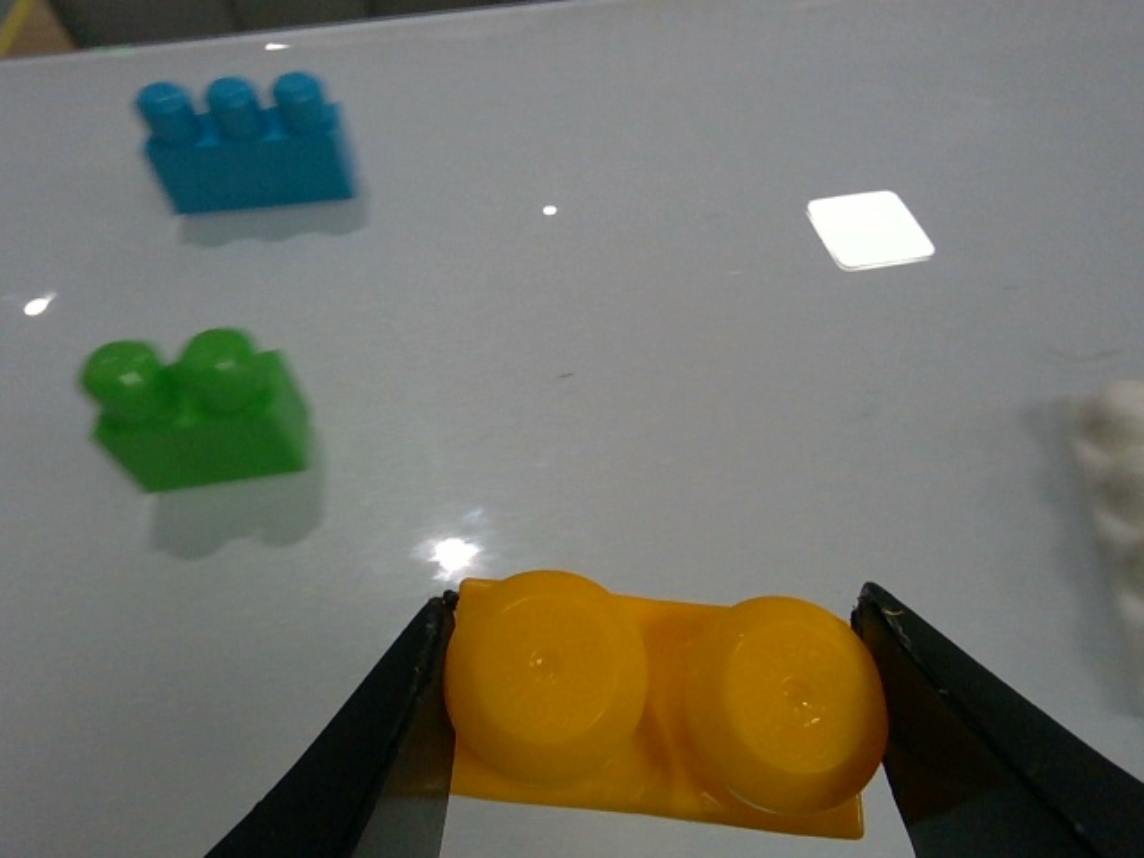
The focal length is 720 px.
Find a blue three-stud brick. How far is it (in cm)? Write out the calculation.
Pixel: (243, 152)
Endpoints: (146, 150), (343, 133)
Size in pixels = √((343 − 146)² + (150 − 133)²) = 198 px
Real size ≈ 9.7 cm
Distance = focal length × real size ÷ size in pixels = 720 × 9.7 ÷ 198 = 35.3 cm
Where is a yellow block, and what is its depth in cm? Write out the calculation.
Pixel: (594, 698)
Endpoints: (446, 676), (885, 726)
Size in pixels = √((885 − 446)² + (726 − 676)²) = 442 px
Real size ≈ 5.2 cm
Distance = focal length × real size ÷ size in pixels = 720 × 5.2 ÷ 442 = 8.5 cm
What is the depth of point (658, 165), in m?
0.403
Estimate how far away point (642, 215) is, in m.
0.376
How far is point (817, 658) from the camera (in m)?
0.086
